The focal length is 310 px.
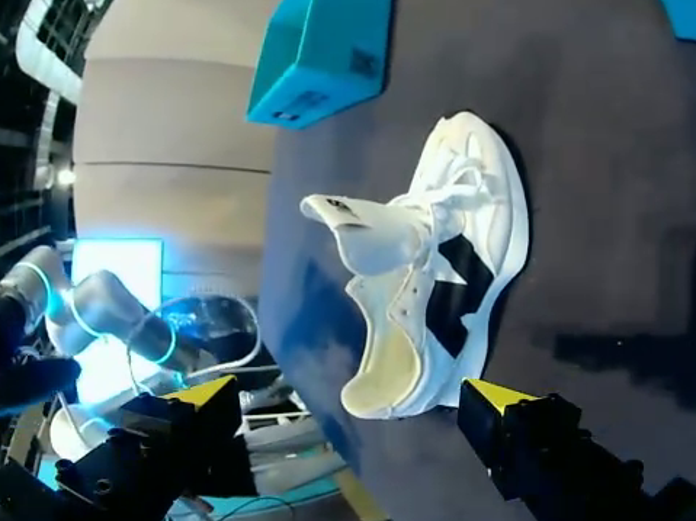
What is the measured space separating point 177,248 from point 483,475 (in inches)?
81.94

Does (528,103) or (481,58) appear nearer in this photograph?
(528,103)

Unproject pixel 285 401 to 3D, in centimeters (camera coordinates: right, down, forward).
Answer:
(-54.8, 122.6, 243.1)

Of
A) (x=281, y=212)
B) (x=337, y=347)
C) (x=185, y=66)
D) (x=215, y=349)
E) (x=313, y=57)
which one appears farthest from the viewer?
(x=215, y=349)

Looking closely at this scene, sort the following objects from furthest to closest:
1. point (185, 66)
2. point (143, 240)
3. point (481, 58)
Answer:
point (143, 240), point (185, 66), point (481, 58)

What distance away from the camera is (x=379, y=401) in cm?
24.0

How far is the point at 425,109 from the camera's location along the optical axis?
1.117 feet

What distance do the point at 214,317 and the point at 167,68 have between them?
1733mm

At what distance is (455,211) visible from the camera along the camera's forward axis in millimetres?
222

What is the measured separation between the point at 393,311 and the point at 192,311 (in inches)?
84.81

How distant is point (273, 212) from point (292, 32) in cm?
52.9

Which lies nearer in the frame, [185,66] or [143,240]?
[185,66]

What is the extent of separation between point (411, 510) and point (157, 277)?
1.834 m

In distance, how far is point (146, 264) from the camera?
159.3 centimetres

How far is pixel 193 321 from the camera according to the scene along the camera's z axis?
1994 millimetres

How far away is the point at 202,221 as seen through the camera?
6.079 ft

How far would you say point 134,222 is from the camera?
1.628 meters

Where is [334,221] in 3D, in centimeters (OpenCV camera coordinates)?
(-0.7, -2.2, 17.4)

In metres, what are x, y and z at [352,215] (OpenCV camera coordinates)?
(0.003, -0.027, 0.184)

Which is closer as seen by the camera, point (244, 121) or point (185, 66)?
point (185, 66)

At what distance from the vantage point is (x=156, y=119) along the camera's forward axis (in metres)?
1.410

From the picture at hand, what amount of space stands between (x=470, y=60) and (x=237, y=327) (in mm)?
2260

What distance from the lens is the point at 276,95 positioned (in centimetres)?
46.9
